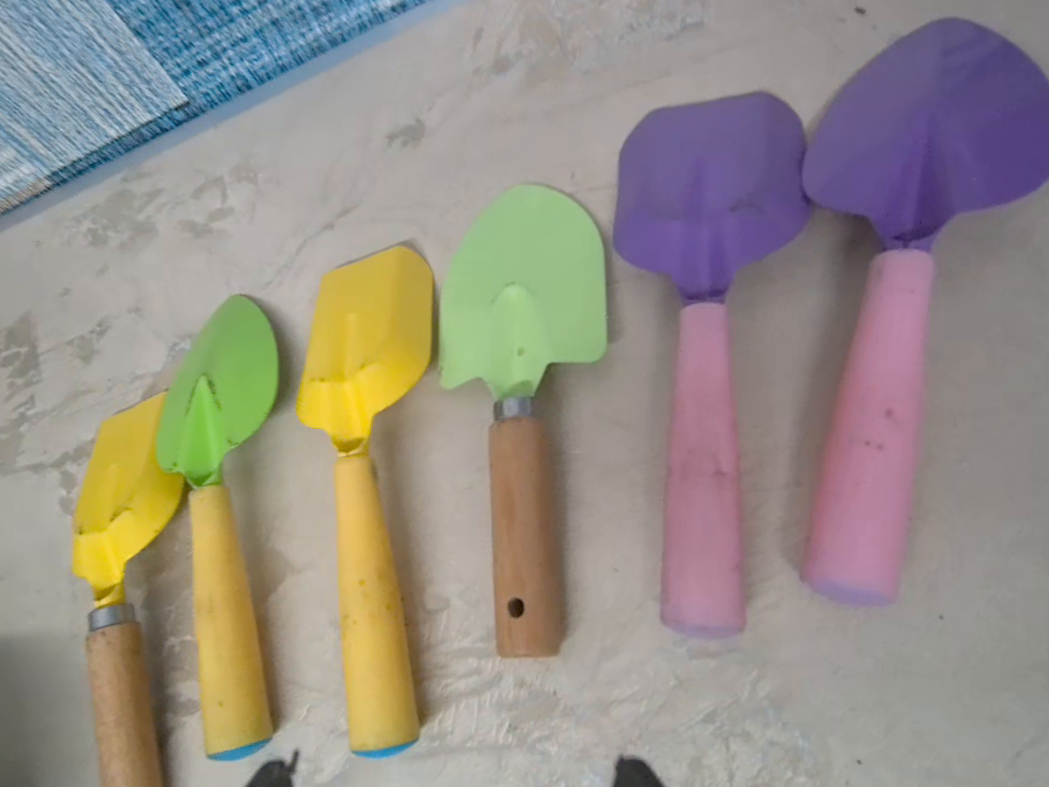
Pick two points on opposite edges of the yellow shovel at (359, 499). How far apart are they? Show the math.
Actual span ≈ 19.5 cm
Opposite edges: (351, 748), (368, 257)
Apparent span = √((368 − 351)² + (748 − 257)²) = 491 px
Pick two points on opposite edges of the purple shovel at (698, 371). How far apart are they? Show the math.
Actual span ≈ 19.6 cm
Opposite edges: (677, 631), (722, 99)
Apparent span = √((722 − 677)² + (631 − 99)²) = 534 px
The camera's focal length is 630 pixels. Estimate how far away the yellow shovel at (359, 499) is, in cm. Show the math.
Distance from the camera = focal length × actual span ÷ apparent span = 630 × 19.5 ÷ 491 = 25.0 cm
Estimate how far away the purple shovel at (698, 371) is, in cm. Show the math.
Distance from the camera = focal length × actual span ÷ apparent span = 630 × 19.6 ÷ 534 = 23.1 cm
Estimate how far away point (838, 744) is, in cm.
19.0
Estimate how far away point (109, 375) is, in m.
0.36
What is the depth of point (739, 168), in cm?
22.9
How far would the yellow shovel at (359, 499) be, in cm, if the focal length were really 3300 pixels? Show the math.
Distance from the camera = focal length × actual span ÷ apparent span = 3300 × 19.5 ÷ 491 = 131.1 cm
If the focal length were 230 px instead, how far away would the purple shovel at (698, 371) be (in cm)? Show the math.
Distance from the camera = focal length × actual span ÷ apparent span = 230 × 19.6 ÷ 534 = 8.4 cm
